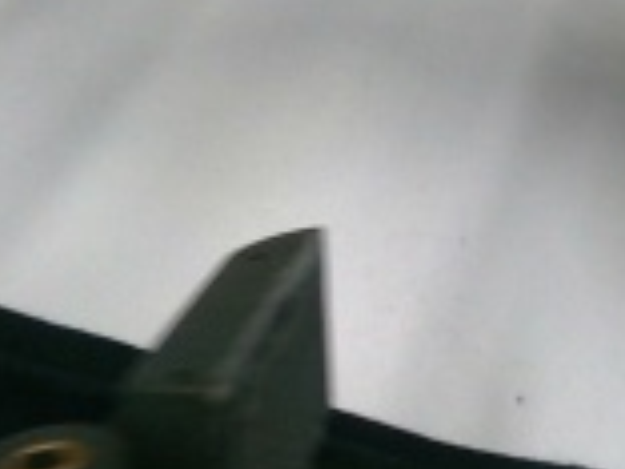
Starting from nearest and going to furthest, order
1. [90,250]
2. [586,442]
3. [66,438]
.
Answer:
[66,438], [586,442], [90,250]

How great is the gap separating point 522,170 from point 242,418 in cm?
16.4

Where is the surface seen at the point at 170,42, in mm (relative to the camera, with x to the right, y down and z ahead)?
(-36, -51, 240)

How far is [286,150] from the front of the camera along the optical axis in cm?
22.1

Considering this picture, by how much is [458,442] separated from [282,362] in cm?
10.5

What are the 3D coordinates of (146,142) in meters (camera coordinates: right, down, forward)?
(-0.038, -0.022, 0.220)

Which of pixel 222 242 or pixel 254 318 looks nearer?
pixel 254 318

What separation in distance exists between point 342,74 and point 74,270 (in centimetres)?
8.6

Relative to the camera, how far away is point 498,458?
17.4 cm

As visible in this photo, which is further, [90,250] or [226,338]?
[90,250]

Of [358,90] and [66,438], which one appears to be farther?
[358,90]

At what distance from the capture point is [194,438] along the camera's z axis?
69 millimetres

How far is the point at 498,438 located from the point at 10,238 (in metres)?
0.11

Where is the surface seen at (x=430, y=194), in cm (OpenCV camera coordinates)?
(3.0, -1.0, 21.4)

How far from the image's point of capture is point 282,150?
0.22 m

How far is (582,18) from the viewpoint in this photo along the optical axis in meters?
0.26

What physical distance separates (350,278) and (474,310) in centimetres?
2.9

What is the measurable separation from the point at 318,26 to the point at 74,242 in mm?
92

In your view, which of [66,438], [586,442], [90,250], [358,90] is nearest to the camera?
[66,438]

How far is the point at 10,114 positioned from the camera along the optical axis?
0.732ft

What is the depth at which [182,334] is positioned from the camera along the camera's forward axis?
8.0 cm

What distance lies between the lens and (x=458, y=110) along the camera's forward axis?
0.760ft

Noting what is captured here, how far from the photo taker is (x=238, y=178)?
0.21 m
